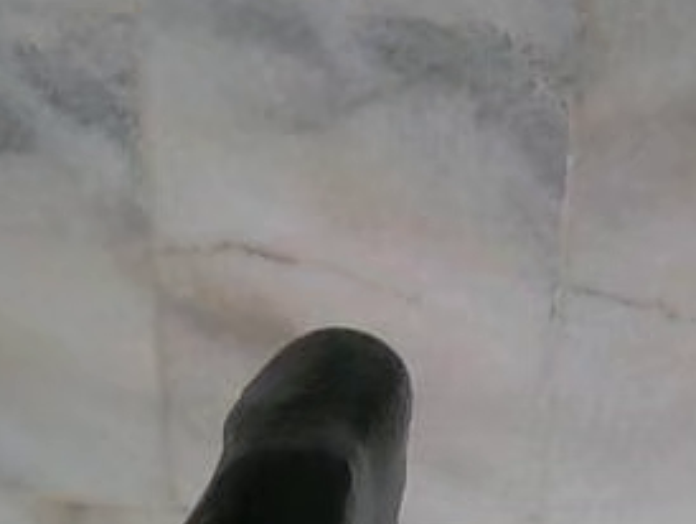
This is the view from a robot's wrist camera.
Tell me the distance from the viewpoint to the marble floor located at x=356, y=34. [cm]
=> Roughly 61.4 cm from the viewpoint.
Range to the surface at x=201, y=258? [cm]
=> The camera is 69.1 cm from the surface at x=201, y=258.
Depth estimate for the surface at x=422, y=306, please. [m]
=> It's 0.651 m away.
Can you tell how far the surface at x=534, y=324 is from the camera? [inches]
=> Around 24.8 in.
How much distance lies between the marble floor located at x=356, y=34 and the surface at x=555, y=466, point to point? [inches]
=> Around 11.9 in.
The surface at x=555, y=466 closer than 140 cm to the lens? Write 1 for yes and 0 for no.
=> 1
